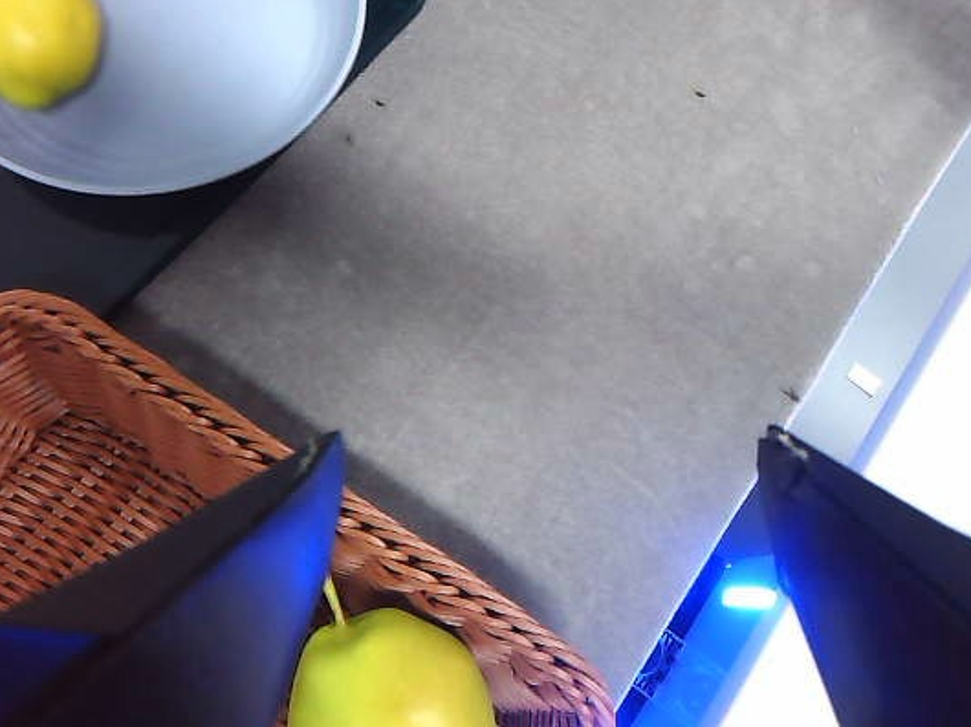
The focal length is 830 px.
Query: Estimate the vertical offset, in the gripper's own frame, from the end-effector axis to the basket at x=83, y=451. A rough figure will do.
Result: down: 12 cm
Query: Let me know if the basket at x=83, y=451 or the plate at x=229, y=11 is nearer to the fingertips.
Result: the basket
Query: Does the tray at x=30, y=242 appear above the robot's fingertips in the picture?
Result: yes
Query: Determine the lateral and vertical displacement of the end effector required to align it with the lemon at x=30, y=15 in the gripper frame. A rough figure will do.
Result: left: 22 cm, up: 6 cm
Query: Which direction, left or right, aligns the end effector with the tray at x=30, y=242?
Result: left
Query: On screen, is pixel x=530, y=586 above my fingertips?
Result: no
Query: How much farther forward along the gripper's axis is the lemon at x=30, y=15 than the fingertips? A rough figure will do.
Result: 25 cm
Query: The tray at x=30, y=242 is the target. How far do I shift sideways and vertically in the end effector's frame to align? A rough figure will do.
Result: left: 24 cm, down: 4 cm
